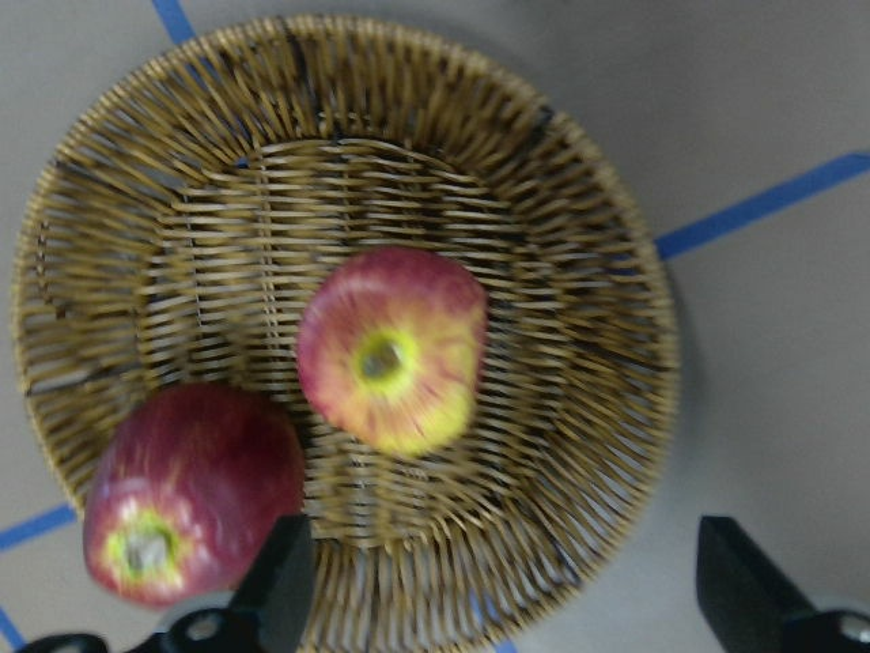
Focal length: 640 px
### Jaw opening for the apple at (390, 339)? (in centimetres) Tell me briefly.
The breadth of the apple at (390, 339) is about 6.7 cm.

